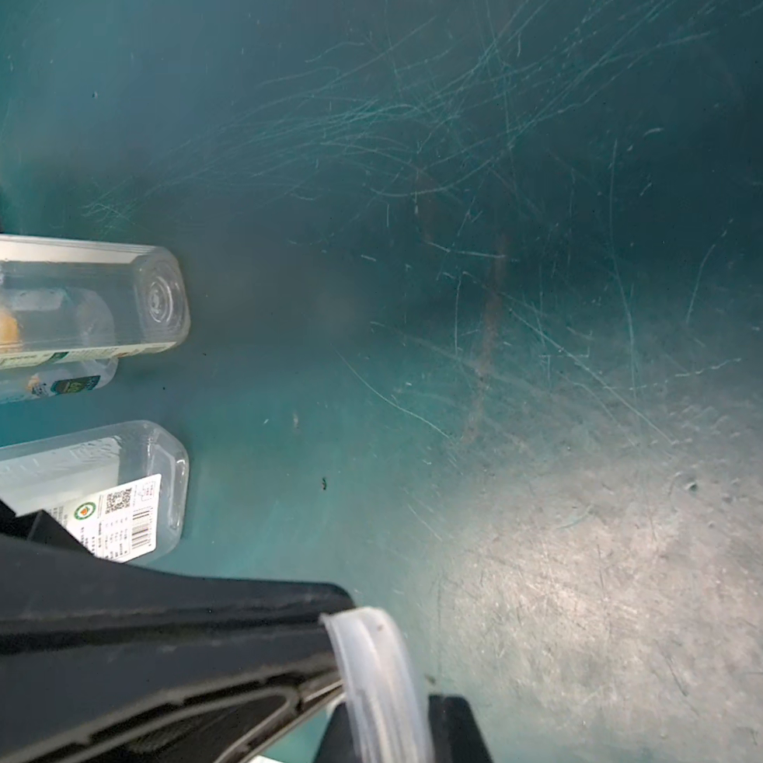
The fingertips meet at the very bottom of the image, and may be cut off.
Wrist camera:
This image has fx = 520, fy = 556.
remaining fingertip advance to the flat-sided bottle at pixel (46,304)?
21.3 centimetres

Say whether the arm needs to shift left or right to align with the flat-sided bottle at pixel (46,304).
left

